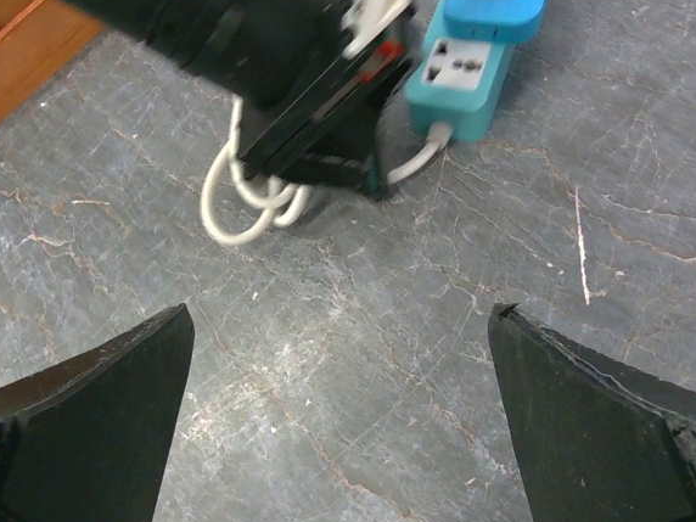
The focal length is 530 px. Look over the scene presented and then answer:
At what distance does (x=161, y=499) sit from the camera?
0.290 metres

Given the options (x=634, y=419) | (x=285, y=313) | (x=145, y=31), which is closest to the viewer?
(x=634, y=419)

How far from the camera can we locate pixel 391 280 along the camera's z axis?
30.3 cm

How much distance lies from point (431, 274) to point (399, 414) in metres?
0.079

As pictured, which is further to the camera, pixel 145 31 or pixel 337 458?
pixel 337 458

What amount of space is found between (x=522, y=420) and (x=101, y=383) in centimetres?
9.1

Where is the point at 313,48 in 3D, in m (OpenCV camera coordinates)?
(-0.014, -0.086, 0.211)

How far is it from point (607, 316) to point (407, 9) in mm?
182

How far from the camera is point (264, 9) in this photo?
0.198 meters

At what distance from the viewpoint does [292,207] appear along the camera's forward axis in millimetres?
315

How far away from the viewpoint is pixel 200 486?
288 millimetres

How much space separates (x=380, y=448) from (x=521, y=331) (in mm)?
170

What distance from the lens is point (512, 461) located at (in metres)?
0.255

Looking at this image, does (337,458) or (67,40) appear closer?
(337,458)

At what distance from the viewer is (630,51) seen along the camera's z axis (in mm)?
316

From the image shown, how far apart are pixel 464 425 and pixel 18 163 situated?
15.12 inches

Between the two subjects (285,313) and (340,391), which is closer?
(340,391)

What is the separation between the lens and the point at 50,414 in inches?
3.09

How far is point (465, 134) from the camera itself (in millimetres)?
313

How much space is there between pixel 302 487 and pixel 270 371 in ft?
0.211

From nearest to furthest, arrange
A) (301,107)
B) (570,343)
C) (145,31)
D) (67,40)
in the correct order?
1. (570,343)
2. (145,31)
3. (301,107)
4. (67,40)

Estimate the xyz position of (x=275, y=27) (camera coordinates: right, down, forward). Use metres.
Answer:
(-0.028, -0.090, 0.202)

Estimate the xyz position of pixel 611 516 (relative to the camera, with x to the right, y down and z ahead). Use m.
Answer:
(0.041, 0.040, 0.083)
